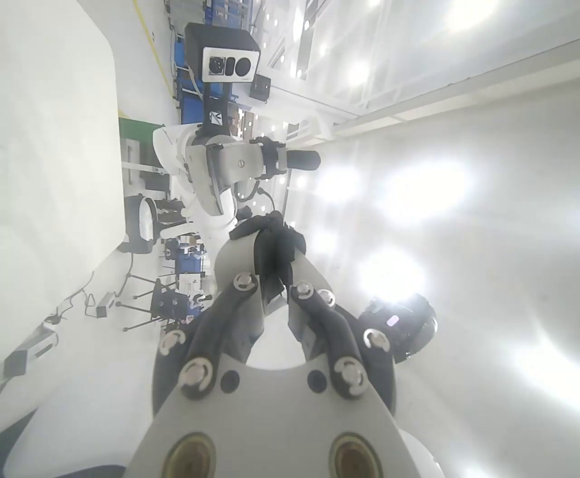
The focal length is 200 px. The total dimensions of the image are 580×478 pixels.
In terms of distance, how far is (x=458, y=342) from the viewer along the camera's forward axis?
2.19 m

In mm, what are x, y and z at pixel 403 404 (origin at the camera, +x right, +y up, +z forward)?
(1574, -2118, 2564)

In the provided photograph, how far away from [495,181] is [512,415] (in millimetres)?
2088

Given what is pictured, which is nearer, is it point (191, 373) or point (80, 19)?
point (191, 373)

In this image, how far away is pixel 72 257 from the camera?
364 mm

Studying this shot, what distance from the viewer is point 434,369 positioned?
246.5 cm

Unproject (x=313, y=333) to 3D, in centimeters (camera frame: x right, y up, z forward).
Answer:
(1.4, -3.9, 8.2)

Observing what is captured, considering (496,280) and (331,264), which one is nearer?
(496,280)

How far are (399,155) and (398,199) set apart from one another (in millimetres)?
697

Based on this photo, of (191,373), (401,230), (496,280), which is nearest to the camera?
(191,373)

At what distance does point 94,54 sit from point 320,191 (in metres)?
4.78

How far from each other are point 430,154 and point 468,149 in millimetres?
392

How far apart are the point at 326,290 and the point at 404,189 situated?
3149 millimetres

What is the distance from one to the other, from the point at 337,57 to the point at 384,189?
3100 millimetres

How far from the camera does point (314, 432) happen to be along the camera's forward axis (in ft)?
0.17

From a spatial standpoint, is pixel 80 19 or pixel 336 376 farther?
pixel 80 19

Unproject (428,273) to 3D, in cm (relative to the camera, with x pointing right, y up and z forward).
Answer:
(183.0, -44.1, 246.7)

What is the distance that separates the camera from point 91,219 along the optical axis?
0.43 meters

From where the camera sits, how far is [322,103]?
341.8cm

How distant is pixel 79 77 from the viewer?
1.219 feet

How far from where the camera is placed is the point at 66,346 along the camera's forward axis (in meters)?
1.35

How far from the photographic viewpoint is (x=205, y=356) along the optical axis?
65mm

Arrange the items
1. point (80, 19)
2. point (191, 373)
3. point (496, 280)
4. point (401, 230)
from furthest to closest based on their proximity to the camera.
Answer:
point (401, 230) > point (496, 280) > point (80, 19) > point (191, 373)
